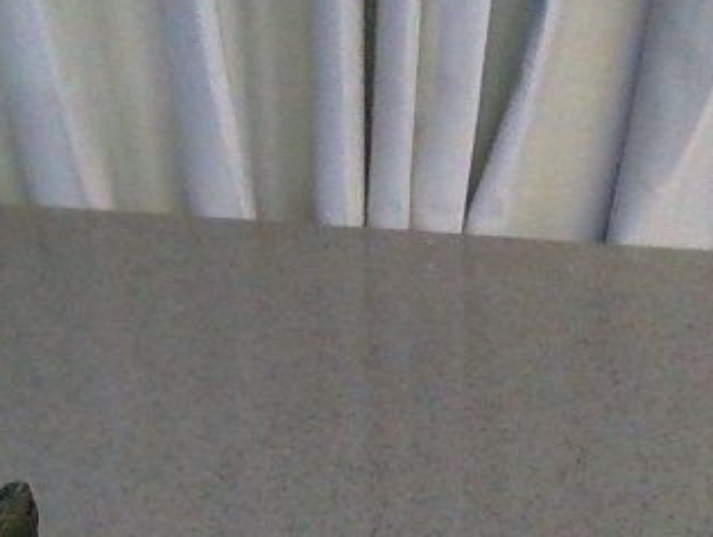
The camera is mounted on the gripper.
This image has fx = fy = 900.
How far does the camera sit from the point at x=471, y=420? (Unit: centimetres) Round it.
48 centimetres
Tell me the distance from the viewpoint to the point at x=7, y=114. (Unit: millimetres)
702 millimetres
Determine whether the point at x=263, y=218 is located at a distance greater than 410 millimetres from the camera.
yes
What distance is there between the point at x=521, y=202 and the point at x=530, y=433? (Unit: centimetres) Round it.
23 centimetres
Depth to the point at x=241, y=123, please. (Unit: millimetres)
668 millimetres
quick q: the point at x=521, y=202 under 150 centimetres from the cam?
yes
